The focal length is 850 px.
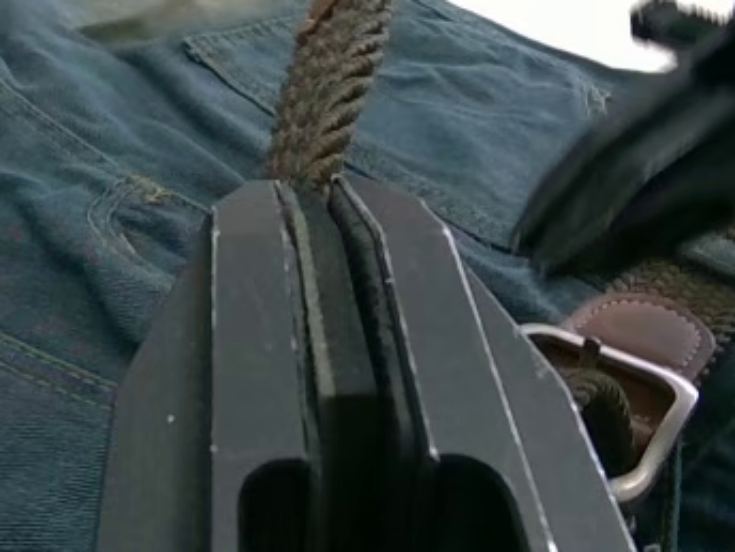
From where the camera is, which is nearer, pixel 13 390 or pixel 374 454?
pixel 374 454

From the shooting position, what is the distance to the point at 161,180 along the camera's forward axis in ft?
0.928

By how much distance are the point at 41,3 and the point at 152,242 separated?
20.8 cm

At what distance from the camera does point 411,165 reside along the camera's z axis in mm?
327

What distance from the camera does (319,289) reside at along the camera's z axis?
2.77 inches

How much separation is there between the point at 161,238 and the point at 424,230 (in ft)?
0.627

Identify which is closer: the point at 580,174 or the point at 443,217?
the point at 580,174

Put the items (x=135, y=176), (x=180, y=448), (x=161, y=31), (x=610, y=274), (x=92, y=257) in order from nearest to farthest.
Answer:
(x=180, y=448)
(x=610, y=274)
(x=92, y=257)
(x=135, y=176)
(x=161, y=31)

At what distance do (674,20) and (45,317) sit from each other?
7.42 inches

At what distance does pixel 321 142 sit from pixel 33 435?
0.138 meters

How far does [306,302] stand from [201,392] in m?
0.012

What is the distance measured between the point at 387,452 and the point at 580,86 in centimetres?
37.5

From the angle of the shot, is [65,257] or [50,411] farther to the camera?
[65,257]

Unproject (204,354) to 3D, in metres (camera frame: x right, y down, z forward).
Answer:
(-0.012, 0.006, 0.063)

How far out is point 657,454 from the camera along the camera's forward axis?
0.187 metres

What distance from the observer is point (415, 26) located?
429mm

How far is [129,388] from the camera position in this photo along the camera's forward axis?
0.062 metres

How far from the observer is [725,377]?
0.770 feet

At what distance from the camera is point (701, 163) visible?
0.615ft

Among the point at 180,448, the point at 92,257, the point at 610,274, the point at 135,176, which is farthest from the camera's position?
the point at 135,176

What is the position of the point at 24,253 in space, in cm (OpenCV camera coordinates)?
(-10.4, -0.6, 24.2)

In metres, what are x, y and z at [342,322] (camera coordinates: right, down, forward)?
(-0.002, 0.004, 0.068)

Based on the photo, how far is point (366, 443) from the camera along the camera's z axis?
0.064 meters
